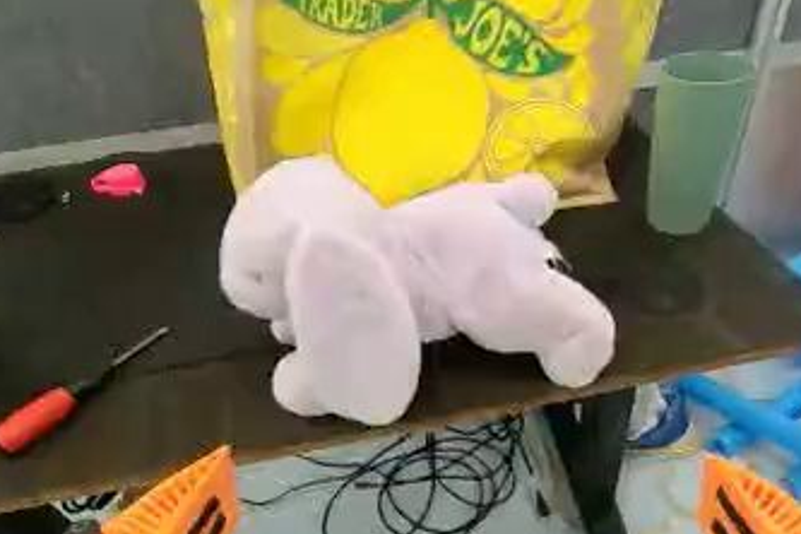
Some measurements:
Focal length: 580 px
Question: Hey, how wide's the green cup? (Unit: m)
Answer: 0.083 metres

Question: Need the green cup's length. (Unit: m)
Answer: 0.184 metres

